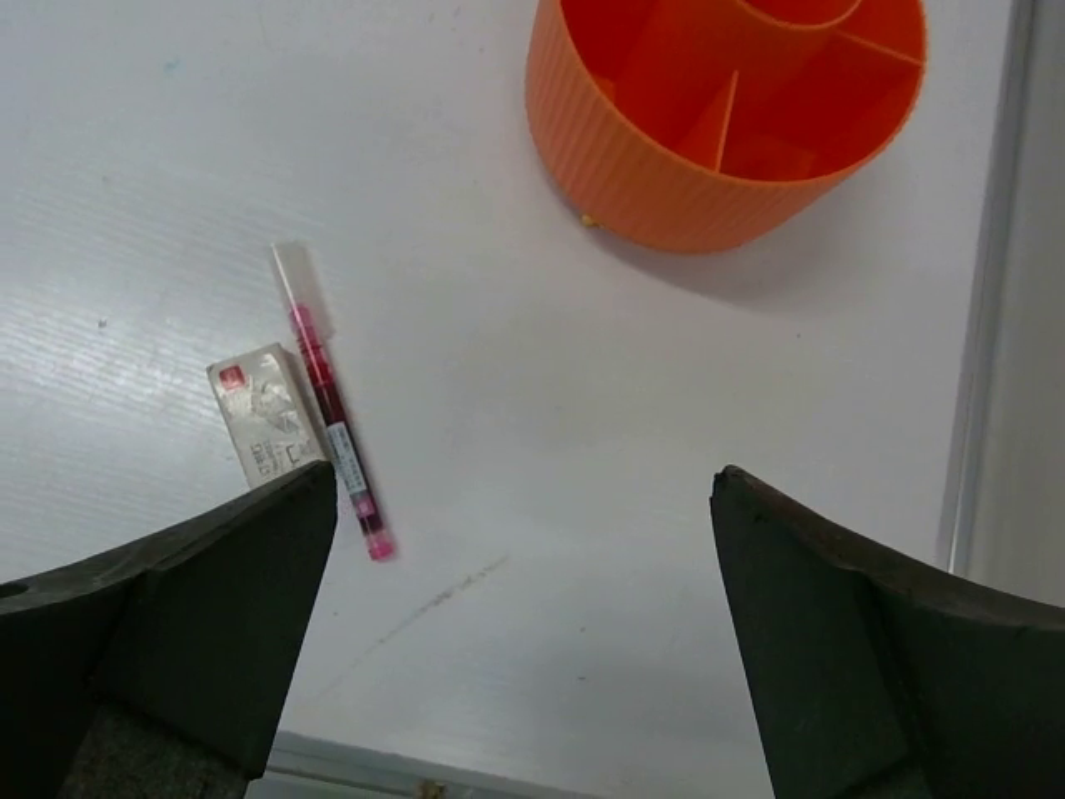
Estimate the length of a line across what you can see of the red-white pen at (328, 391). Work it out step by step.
Real span ≈ 14.1 cm
Endpoints: (286, 244), (377, 559)
Span in the image = sqrt((377 - 286)^2 + (559 - 244)^2) = 328 px
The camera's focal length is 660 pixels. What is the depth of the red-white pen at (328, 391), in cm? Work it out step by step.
Depth = focal length * real span / span in the image = 660 * 14.1 / 328 = 28.4 cm
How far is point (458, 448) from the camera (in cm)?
28.5
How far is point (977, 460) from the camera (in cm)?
33.5
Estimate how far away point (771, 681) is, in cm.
11.0
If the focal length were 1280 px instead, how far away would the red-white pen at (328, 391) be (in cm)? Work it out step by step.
Depth = focal length * real span / span in the image = 1280 * 14.1 / 328 = 55.0 cm
